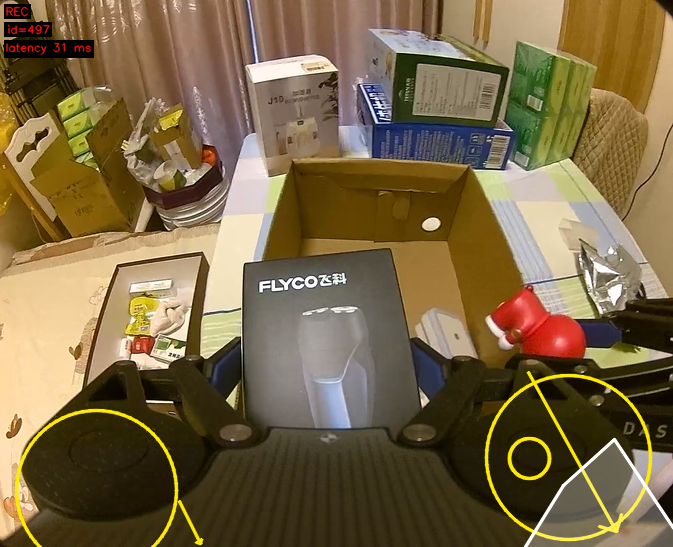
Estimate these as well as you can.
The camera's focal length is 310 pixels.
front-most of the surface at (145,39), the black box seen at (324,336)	The black box seen at (324,336)
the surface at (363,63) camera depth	122.6 centimetres
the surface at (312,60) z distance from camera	43.8 centimetres
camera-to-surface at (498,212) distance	46.3 centimetres
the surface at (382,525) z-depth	3.6 centimetres
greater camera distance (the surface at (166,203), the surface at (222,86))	The surface at (222,86)
